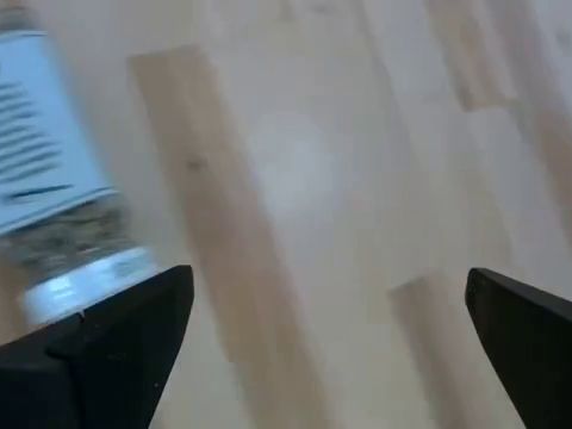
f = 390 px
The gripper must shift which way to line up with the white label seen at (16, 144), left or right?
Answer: Left.
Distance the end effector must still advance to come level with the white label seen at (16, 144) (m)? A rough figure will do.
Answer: Around 0.03m.
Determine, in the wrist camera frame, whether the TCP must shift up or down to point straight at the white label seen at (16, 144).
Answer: Up.
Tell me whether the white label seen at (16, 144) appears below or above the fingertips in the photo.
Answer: Above.
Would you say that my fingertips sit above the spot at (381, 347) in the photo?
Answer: Yes.
